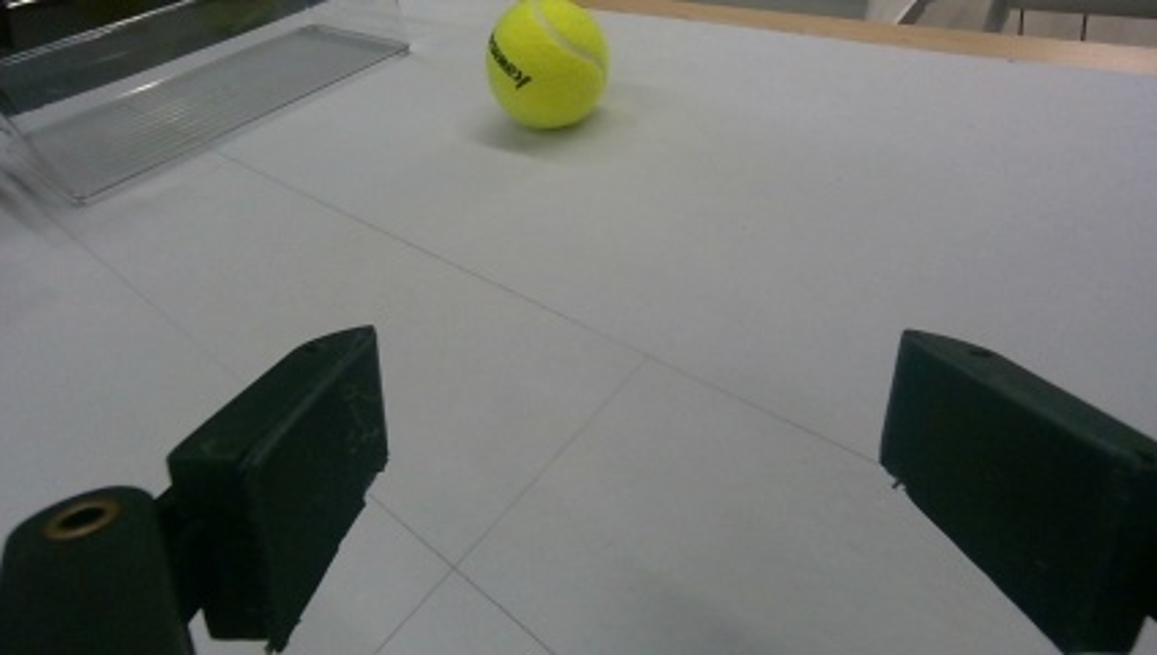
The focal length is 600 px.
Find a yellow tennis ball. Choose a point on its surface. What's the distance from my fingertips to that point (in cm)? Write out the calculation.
Where the fingertips would meet: pixel (624, 361), depth ≈ 11.2 cm
Yellow tennis ball: pixel (547, 64), depth ≈ 29.9 cm
Ahead = object depth - fingertip depth = 29.9 - 11.2 = 18.7 cm
Right of the fingertips ≈ -2.4 cm
Down from the fingertips ≈ -13.9 cm
Straight-line distance = sqrt(ahead^2 + right^2 + down^2) = sqrt(18.7^2 + (-2.4)^2 + (-13.9)^2) = 23.4 cm
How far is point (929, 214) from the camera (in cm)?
24.7
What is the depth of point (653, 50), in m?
0.414
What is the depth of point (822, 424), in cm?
18.1
